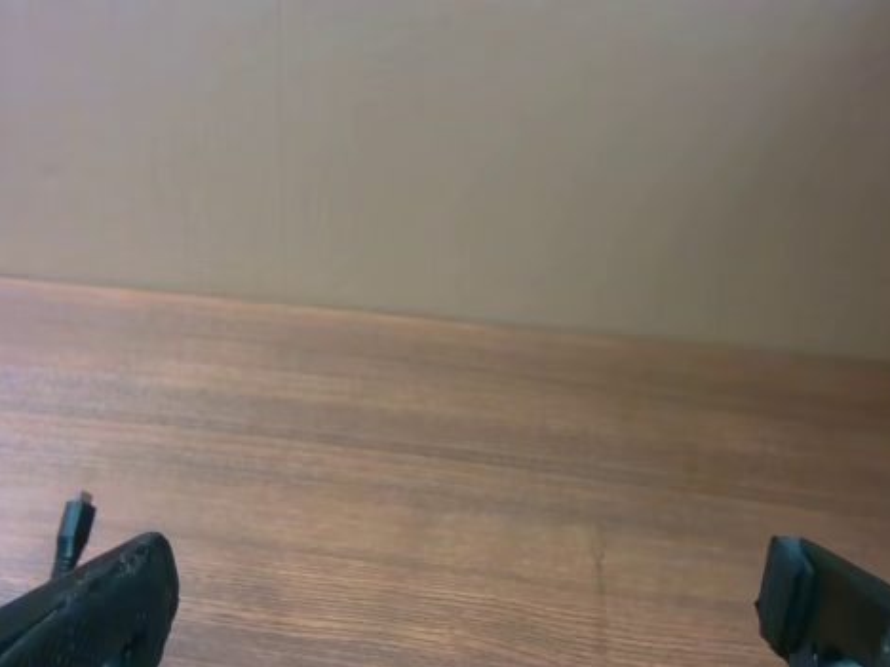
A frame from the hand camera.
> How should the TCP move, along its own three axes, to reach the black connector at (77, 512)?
227 millimetres to the left, 159 millimetres down and 199 millimetres forward
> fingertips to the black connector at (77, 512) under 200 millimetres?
No
